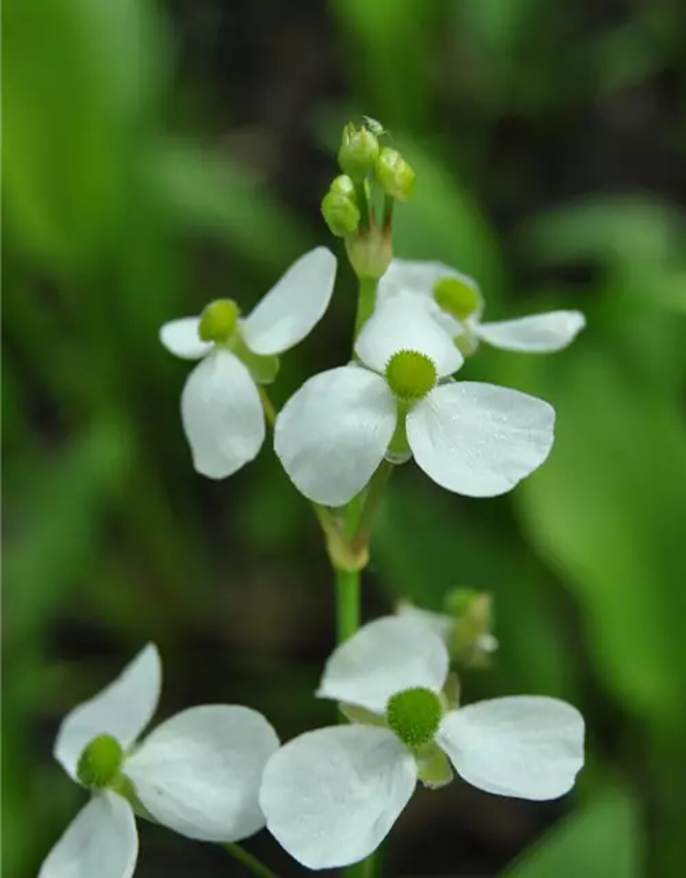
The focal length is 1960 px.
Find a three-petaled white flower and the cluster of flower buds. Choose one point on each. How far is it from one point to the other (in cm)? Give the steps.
Three-petaled white flower: at (405, 748), depth ≈ 14.2 cm
Cluster of flower buds: at (361, 196), depth ≈ 14.3 cm
Difference in the image plane ≈ 4.0 cm
Depth difference = 14.3 − 14.2 = 0.1 cm
Straight-line distance = √(difference in the image plane² + depth difference²) = √(4.0² + 0.1²) = 4.0 cm
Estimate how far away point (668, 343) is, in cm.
21.3
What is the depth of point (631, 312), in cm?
21.1
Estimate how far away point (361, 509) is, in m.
0.151
